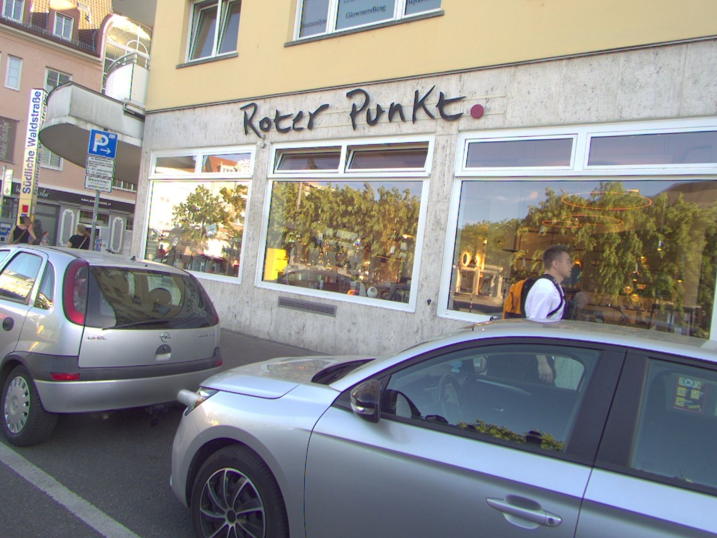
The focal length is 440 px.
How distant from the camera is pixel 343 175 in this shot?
24.2 feet

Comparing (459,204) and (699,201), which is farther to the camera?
(699,201)

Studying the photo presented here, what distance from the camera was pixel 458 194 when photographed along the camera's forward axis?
638 centimetres

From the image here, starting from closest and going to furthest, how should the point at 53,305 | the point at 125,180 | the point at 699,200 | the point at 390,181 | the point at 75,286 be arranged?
the point at 75,286, the point at 53,305, the point at 390,181, the point at 699,200, the point at 125,180

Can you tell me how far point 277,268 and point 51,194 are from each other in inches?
839

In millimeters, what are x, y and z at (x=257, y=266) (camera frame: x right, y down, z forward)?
(-1886, -35, 8277)

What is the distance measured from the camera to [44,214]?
23.8 metres

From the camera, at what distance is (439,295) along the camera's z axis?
21.0 feet

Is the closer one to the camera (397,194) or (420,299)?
(420,299)

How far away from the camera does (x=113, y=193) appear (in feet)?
24.8

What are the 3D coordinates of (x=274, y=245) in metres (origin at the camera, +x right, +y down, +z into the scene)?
(-1.62, -0.44, 8.56)

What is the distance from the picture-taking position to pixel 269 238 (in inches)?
327

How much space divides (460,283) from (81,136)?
9.05 metres

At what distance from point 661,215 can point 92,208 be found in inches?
1043

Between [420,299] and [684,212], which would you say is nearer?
[420,299]

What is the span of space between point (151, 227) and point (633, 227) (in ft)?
41.7

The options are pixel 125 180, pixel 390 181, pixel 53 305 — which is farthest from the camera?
pixel 125 180

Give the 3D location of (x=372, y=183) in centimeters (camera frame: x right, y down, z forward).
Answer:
(24, -136, 735)

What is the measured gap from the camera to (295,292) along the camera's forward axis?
782 cm

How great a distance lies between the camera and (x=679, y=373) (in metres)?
1.57

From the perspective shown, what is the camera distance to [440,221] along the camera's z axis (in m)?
6.45

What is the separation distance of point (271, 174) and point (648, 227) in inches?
402

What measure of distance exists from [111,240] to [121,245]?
1.84ft
